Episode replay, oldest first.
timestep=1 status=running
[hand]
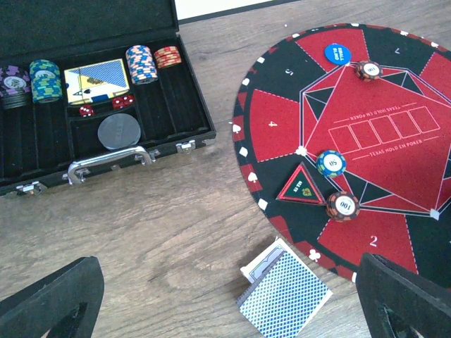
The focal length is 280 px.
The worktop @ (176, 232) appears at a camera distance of thirty-seven centimetres.
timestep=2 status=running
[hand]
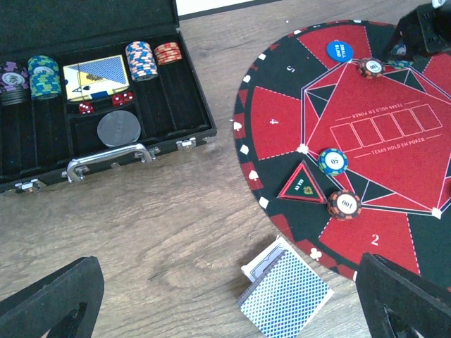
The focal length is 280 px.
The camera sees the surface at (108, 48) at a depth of forty-four centimetres.
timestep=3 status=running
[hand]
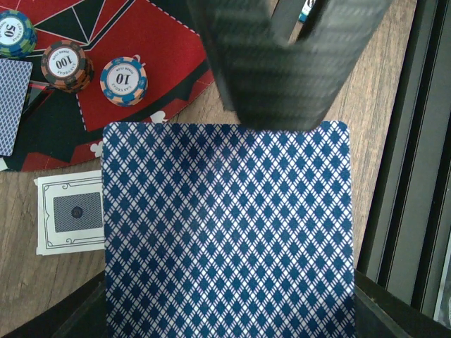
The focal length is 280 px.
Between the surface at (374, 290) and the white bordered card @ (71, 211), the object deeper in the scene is the white bordered card @ (71, 211).
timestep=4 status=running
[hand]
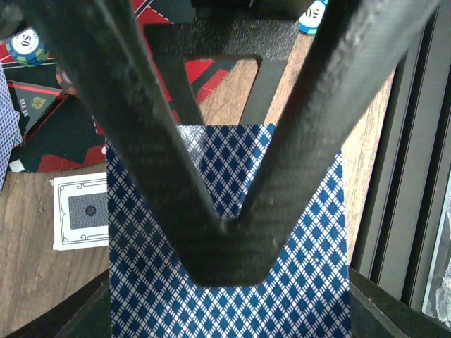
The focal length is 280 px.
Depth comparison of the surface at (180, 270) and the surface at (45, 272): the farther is the surface at (45, 272).
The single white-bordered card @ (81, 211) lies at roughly twenty-four centimetres from the camera.
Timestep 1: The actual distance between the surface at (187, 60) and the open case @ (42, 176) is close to twenty-seven centimetres.
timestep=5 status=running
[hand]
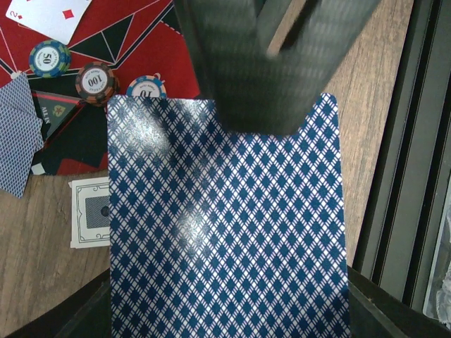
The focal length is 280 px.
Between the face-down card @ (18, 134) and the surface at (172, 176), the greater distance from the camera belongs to the face-down card @ (18, 134).
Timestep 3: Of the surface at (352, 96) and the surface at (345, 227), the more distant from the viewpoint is the surface at (352, 96).
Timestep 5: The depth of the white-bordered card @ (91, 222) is twenty-six centimetres.
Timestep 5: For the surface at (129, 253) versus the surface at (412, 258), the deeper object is the surface at (412, 258).
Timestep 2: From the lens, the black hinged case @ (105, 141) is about thirty-nine centimetres away.
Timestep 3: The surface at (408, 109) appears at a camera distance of twenty-four centimetres.
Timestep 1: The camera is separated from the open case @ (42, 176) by thirty-five centimetres.
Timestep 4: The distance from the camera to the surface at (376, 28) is four centimetres.
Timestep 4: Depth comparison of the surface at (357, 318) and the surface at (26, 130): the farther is the surface at (26, 130).
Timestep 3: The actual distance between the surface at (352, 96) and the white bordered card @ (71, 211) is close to twenty-six centimetres.
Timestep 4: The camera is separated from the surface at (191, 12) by twenty-seven centimetres.
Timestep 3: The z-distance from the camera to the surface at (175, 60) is twenty-five centimetres.
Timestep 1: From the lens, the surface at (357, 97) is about forty-six centimetres away.
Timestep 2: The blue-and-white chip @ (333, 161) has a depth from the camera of forty centimetres.
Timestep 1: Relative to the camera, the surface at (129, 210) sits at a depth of thirty-seven centimetres.
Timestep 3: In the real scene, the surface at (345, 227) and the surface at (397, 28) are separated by twenty-six centimetres, point to point.
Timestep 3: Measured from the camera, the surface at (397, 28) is twenty-four centimetres away.
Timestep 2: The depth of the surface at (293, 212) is thirty-eight centimetres.
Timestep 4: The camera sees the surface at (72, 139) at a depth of twenty-six centimetres.
